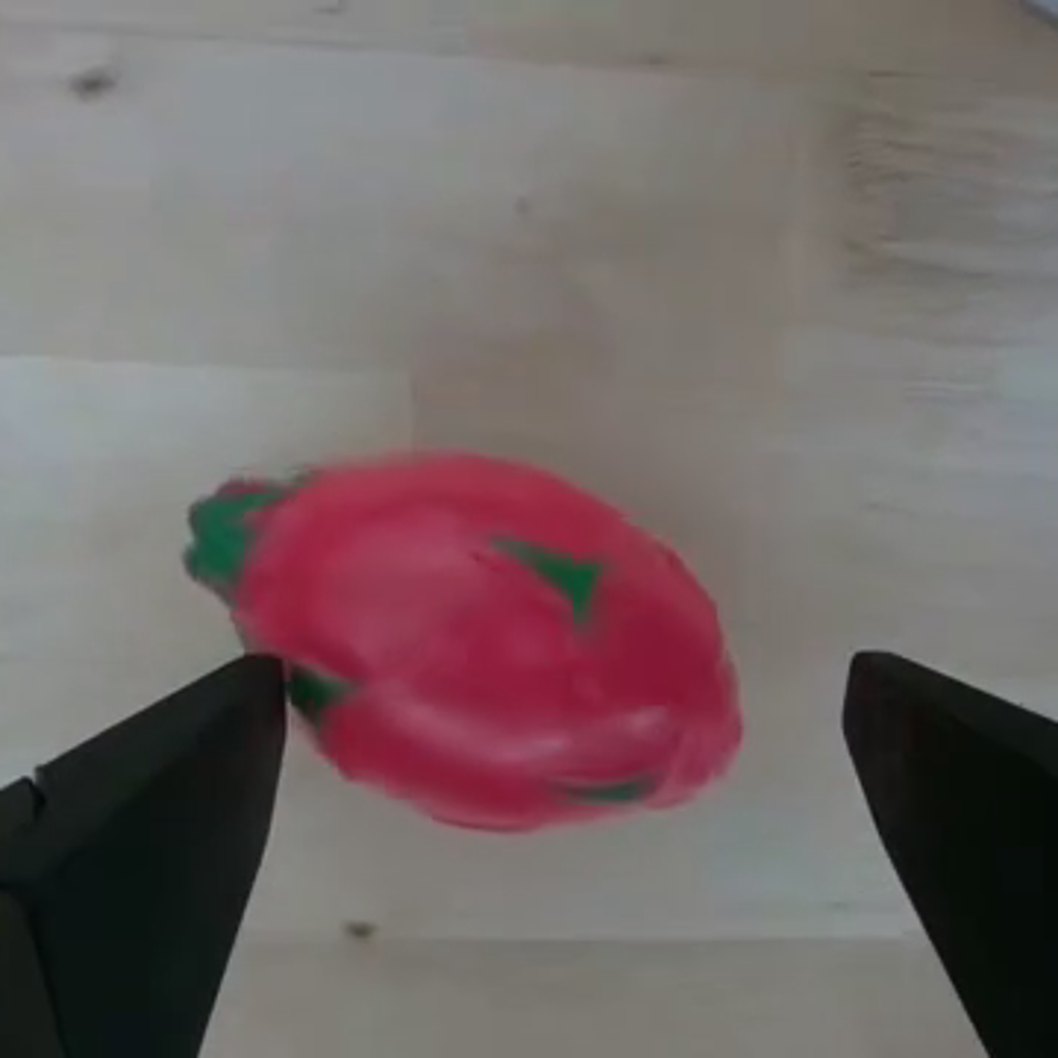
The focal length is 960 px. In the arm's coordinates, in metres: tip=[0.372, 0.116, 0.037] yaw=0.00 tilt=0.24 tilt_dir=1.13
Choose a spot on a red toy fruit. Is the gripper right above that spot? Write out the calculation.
Red toy fruit: at (477, 639)
Going straight down, the gripper lands at: (574, 703)
Error right in the picture ~ -0.011 m
Error up in the picture ~ 0.008 m
Picture right, in the arm's axes = (cos(yaw), sin(yaw)) = (cos(0.00), sin(0.00)) = (1.000, 0.000)
Picture up, in the arm's axes = (-sin(yaw), cos(yaw)) = (0.000, 1.000)
Move = error right * picture right + error up * picture up = -0.011 * (1.000, 0.000) + 0.008 * (0.000, 1.000) = (-0.011, 0.008) m
Goal = tip + move = (0.372, 0.116) + (-0.011, 0.008) = (0.361, 0.124) m
Distance to move = sqrt((-0.011)**2 + 0.008**2) = 0.014 m
Lined up (within 0.02 m)? 0.014 < 0.02, so yes
